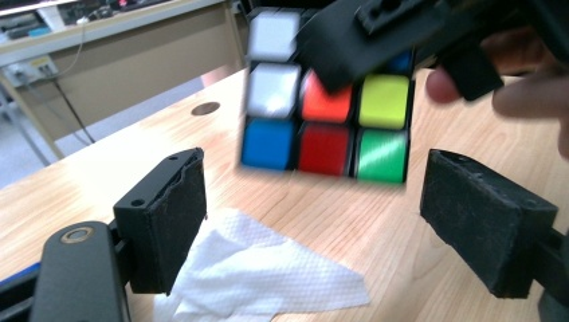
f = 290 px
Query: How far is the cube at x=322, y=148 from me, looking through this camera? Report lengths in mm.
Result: 96 mm
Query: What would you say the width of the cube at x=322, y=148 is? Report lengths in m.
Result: 0.015 m
